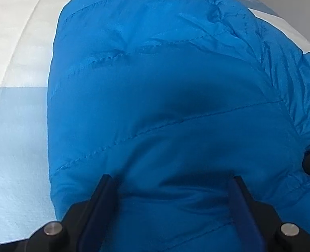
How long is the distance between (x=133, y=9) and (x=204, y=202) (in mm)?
161

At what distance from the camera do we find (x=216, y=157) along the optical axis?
4.91 inches

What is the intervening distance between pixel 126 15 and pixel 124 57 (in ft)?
0.187

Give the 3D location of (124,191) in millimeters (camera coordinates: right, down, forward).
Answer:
(-14, 30, 112)

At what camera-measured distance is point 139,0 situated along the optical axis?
0.645 ft

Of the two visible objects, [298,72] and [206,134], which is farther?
[298,72]

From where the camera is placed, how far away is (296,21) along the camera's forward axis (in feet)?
3.427

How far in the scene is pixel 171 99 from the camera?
0.449ft

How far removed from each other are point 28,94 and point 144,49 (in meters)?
0.114

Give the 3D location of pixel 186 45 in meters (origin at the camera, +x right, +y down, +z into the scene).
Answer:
(0.022, -0.055, 0.162)

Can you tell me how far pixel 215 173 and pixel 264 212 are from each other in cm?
4.1

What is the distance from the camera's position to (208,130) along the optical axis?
131mm

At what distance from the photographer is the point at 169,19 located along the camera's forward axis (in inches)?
7.07

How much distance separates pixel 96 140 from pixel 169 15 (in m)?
0.118

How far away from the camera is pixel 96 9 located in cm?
20.2

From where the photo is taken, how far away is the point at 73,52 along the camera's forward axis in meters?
0.169

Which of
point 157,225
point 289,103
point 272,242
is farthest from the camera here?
point 289,103

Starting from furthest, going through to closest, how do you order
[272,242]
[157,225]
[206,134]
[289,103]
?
[289,103] → [206,134] → [157,225] → [272,242]

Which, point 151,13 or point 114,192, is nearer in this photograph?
point 114,192

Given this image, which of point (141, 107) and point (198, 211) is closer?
point (198, 211)

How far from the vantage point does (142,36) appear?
6.79 inches

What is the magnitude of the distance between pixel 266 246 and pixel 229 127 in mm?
79

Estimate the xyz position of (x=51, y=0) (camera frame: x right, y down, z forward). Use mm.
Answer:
(-171, -202, 339)
